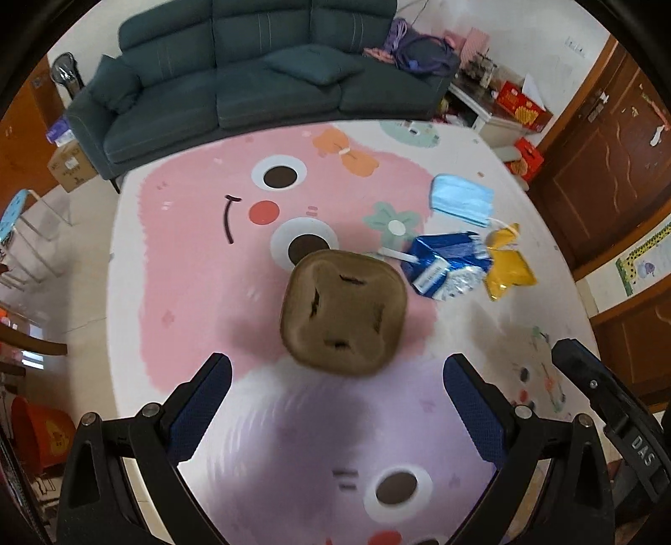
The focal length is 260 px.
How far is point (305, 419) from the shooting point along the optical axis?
7.56 inches

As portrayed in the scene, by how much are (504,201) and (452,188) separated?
5.19 inches

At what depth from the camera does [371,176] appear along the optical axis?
12.04 inches

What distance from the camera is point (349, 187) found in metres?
0.29

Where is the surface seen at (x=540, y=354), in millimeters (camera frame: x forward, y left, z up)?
(241, -261, -89)

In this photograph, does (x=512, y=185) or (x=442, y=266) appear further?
(x=512, y=185)

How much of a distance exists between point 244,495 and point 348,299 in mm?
192

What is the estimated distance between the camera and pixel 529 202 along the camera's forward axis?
0.35 m

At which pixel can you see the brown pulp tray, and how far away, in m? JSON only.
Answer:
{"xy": [343, 310], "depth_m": 0.175}

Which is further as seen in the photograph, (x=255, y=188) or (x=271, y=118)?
(x=271, y=118)

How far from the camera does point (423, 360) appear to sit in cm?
22.3

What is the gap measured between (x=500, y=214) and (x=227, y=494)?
477 mm

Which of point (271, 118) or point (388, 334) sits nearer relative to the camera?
point (388, 334)

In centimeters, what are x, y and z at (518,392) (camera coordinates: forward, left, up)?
(22.0, -20.8, -12.3)

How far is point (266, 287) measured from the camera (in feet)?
0.76

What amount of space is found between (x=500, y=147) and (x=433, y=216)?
155.9 centimetres

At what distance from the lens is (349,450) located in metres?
0.18

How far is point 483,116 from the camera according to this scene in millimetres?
1039
